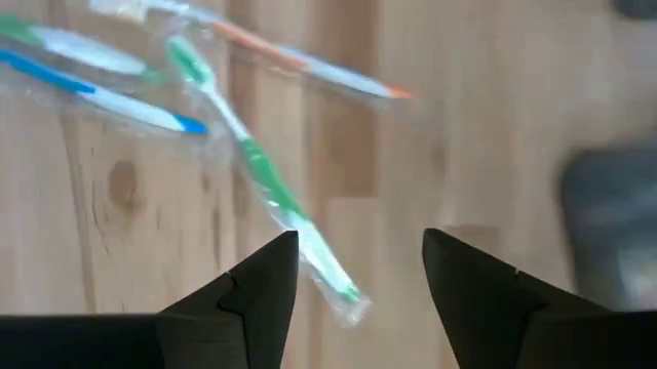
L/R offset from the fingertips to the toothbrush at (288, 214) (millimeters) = left: 39
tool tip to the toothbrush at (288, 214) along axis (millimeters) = 91
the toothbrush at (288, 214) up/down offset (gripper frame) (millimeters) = down: 34
